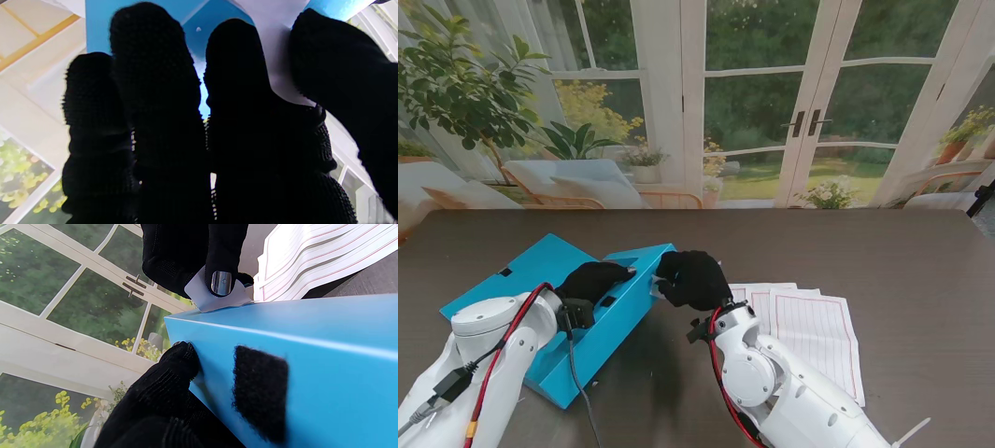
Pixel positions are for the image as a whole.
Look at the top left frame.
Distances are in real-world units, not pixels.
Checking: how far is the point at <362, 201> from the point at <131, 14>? Approximately 0.640 metres.
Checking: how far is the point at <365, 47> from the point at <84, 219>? Approximately 0.111 metres.
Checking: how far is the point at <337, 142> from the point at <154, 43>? Approximately 0.574 metres.
